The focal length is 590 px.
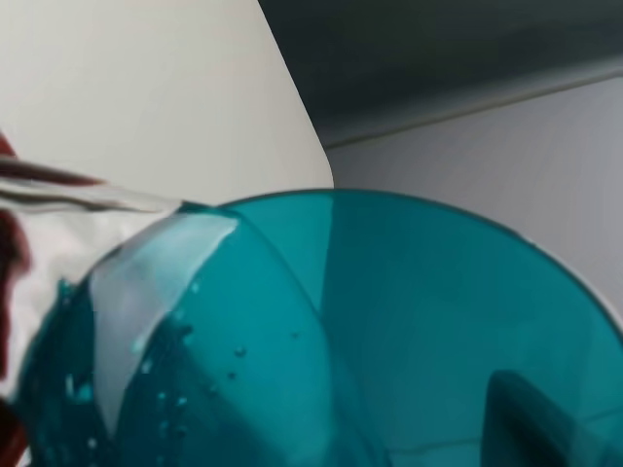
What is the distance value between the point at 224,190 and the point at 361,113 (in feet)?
1.178

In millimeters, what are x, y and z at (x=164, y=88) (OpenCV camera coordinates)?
(-83, -82, 335)

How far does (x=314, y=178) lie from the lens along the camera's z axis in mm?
519

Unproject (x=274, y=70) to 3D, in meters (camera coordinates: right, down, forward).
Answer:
(-0.032, -0.133, 0.481)

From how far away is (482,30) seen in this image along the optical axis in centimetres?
60.8

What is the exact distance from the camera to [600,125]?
58.7 cm

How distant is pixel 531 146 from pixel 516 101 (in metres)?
0.065

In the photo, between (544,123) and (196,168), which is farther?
(544,123)

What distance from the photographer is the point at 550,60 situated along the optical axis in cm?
63.4

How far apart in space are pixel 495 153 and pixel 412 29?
15.2 cm

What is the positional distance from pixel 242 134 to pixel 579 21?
393 mm

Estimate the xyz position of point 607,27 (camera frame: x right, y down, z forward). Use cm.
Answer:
(29.6, -20.8, 60.2)

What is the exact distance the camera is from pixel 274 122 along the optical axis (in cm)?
46.3

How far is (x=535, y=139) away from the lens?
60.3 cm

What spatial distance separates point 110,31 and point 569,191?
1.415 ft

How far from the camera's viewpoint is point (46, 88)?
25.4 centimetres

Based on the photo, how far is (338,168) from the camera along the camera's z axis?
668 mm

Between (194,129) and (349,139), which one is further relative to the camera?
(349,139)

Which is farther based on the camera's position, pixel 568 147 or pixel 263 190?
pixel 568 147

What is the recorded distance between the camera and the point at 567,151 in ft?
1.911

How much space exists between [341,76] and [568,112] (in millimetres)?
239
